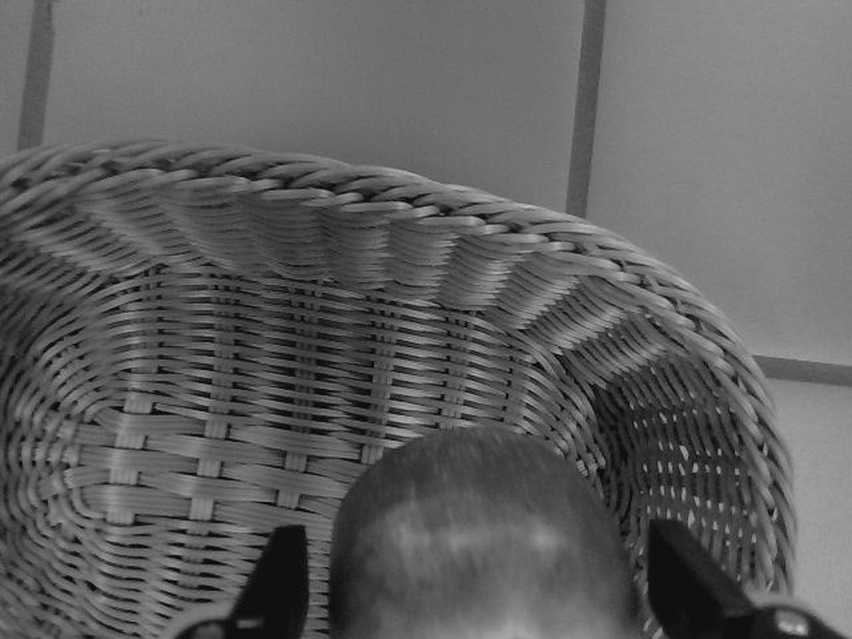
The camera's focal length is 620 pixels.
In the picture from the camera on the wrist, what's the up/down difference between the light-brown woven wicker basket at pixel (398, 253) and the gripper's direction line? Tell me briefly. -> Moving 74 mm up aligns it.
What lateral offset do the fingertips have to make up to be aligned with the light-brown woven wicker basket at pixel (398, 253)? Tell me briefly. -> From here, 23 mm left.
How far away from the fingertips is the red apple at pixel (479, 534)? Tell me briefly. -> It's 25 mm.
